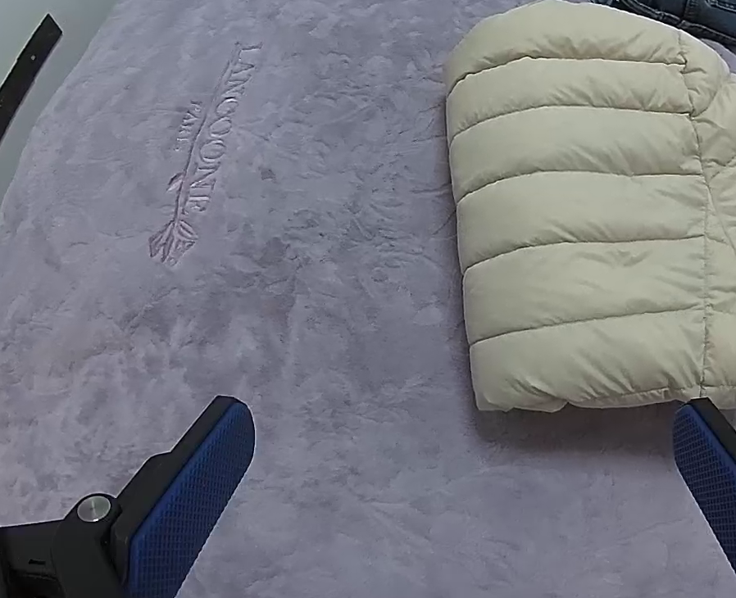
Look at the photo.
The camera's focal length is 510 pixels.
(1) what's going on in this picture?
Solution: a gripper with blue pads is over a soft purple-grey plush cover with a cream quilted puffer garment and a bit of denim on it.
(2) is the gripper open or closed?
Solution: it's open, with its two fingers spread wide apart.
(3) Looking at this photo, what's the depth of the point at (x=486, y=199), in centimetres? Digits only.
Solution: 33.3
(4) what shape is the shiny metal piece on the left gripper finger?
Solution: round, like a disc
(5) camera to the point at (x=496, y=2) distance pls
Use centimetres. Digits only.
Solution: 46.4
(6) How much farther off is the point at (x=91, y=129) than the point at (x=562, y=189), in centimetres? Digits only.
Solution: 19.7
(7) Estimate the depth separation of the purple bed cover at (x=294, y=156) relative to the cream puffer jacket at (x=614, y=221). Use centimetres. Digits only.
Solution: 14.1
